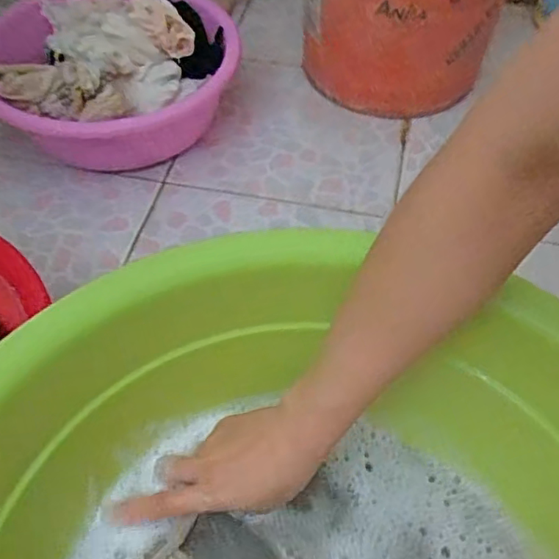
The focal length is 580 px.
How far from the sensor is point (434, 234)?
13.04 inches

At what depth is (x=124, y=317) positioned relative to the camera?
0.397m

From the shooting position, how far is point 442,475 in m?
0.480

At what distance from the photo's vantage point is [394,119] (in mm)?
855

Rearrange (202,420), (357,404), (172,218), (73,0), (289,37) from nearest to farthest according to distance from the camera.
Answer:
1. (357,404)
2. (202,420)
3. (172,218)
4. (73,0)
5. (289,37)

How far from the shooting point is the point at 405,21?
73.4 centimetres

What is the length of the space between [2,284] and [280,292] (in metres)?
0.256

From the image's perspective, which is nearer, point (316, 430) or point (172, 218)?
point (316, 430)

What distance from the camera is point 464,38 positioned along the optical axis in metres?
0.782

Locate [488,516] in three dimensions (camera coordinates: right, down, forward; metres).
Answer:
(0.170, 0.193, 0.457)

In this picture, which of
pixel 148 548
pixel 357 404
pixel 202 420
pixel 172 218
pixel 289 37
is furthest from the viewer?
pixel 289 37

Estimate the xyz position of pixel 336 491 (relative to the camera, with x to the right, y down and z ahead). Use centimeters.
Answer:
(4.7, 17.7, 47.2)

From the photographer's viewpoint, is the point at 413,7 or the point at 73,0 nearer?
the point at 413,7

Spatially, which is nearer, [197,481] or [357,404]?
[357,404]

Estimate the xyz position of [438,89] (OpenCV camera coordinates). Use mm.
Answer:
(223, -264, 835)

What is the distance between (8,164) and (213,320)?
0.475m

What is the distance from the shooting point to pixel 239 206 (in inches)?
28.48

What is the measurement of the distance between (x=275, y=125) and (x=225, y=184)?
0.139 metres

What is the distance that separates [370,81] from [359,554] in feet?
2.019

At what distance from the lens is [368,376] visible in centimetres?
37.3

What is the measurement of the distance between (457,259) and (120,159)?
513mm

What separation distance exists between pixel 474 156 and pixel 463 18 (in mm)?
534

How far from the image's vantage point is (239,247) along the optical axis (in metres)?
0.421
